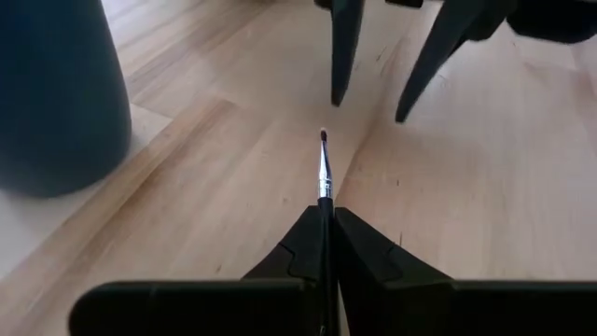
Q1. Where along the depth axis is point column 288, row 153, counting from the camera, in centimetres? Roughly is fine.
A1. about 15 centimetres

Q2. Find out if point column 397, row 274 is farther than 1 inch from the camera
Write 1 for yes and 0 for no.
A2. 1

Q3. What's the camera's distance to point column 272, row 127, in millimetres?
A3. about 159 millimetres

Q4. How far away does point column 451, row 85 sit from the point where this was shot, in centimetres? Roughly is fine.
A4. about 20 centimetres

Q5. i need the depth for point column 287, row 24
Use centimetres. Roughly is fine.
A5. about 23 centimetres

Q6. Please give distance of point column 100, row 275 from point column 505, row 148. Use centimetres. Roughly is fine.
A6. about 20 centimetres

